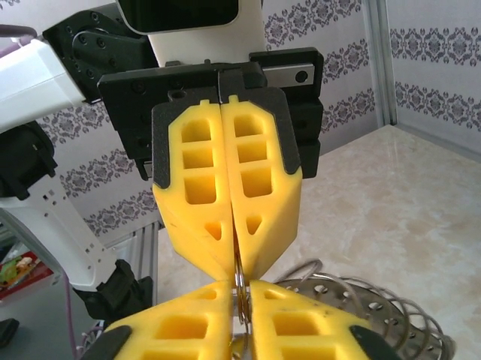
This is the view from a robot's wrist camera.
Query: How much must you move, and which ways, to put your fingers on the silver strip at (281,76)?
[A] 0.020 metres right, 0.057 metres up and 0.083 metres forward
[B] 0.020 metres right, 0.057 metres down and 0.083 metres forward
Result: A
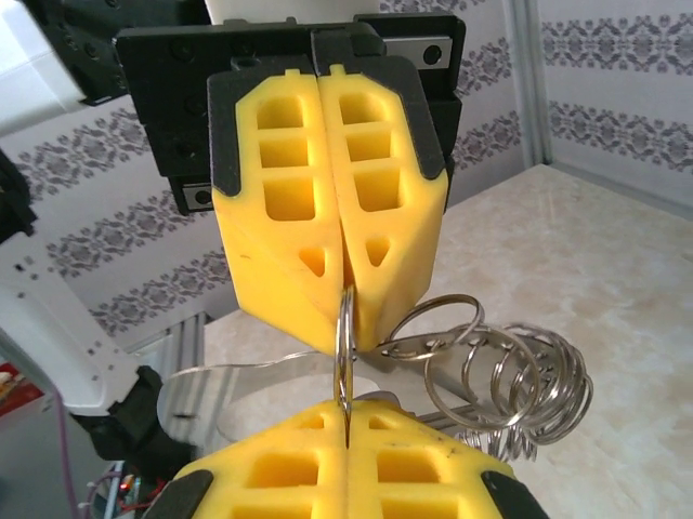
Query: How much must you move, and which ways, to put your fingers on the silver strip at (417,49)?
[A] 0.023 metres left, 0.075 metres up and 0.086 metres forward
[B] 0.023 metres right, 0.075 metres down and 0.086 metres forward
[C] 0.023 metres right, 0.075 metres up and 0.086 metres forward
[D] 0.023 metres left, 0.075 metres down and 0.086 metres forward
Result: C
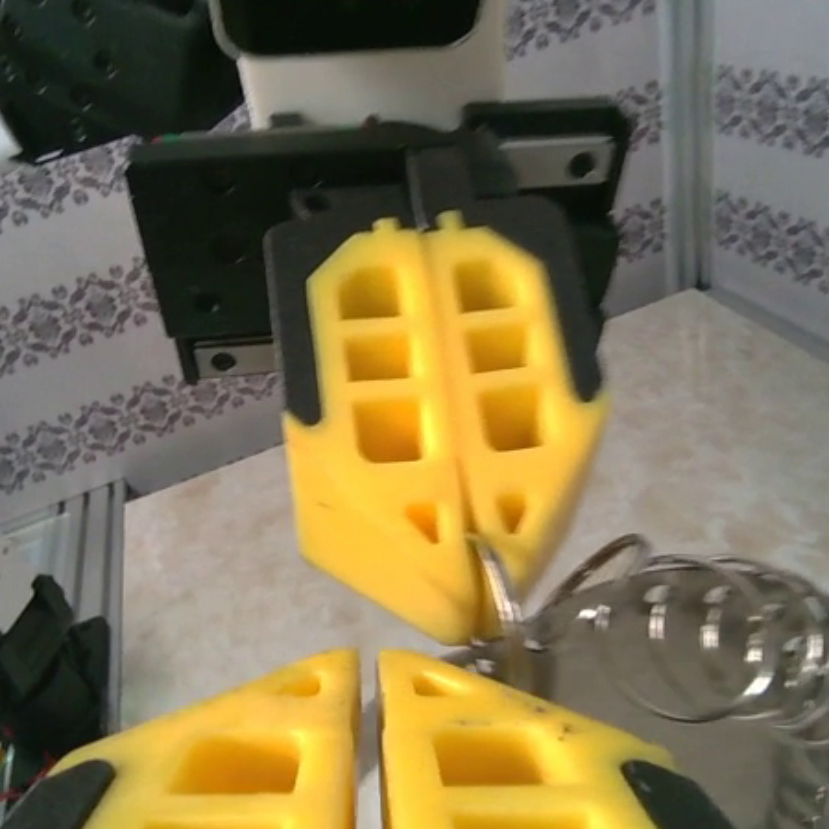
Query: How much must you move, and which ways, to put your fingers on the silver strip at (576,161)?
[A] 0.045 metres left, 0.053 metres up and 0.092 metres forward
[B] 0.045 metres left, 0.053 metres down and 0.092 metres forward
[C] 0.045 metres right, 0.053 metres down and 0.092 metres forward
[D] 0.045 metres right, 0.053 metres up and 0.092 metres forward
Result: D
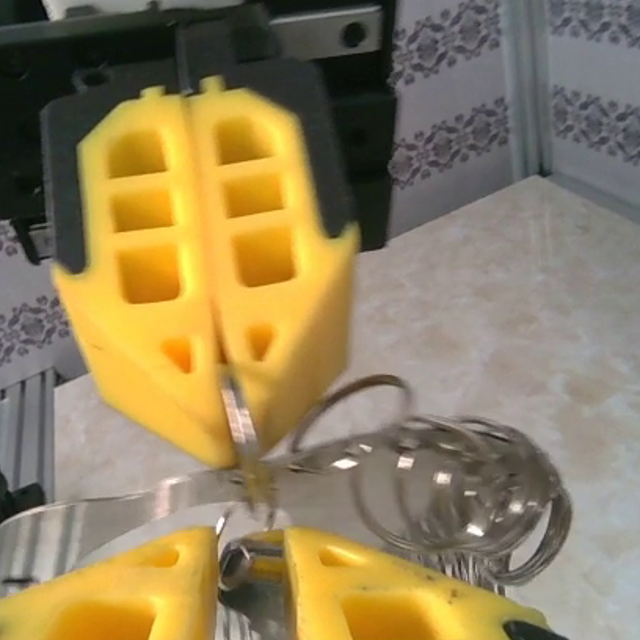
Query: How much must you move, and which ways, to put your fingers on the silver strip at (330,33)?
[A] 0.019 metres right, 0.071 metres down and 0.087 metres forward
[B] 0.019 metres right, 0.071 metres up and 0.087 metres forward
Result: B
